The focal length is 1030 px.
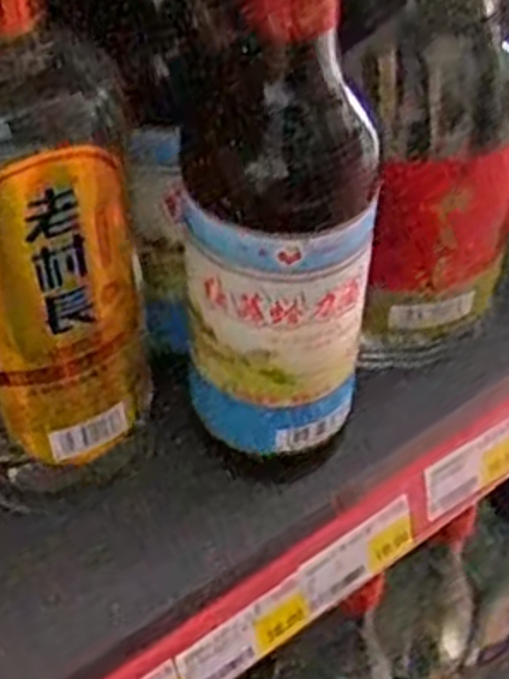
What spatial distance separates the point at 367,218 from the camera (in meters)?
0.338

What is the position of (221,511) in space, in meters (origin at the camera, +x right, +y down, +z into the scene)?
(-0.013, 0.070, 0.417)

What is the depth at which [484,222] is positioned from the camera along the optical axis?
424mm

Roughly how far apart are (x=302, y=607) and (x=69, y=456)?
4.52 inches

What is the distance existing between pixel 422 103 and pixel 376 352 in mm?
105

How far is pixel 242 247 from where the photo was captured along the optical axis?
0.334 m

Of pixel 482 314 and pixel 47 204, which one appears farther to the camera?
pixel 482 314

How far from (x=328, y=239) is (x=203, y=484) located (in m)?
0.132

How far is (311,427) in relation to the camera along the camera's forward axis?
1.312 ft

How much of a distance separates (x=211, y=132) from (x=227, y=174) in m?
0.014

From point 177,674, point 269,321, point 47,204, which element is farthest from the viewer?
point 177,674

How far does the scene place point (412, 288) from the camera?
17.10 inches

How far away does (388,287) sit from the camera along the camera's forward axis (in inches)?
17.02

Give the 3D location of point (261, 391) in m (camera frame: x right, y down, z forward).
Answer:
(0.003, 0.019, 0.376)

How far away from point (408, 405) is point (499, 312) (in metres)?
0.071

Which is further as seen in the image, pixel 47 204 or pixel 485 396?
pixel 485 396

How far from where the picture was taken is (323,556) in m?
0.419

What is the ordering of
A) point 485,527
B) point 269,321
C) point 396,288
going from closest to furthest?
point 269,321, point 396,288, point 485,527

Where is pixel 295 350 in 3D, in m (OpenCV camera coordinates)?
(0.015, 0.004, 0.363)

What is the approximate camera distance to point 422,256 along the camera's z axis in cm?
42.7

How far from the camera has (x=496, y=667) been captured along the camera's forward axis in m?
0.693

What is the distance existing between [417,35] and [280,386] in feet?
0.456

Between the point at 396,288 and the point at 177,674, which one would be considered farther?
the point at 396,288
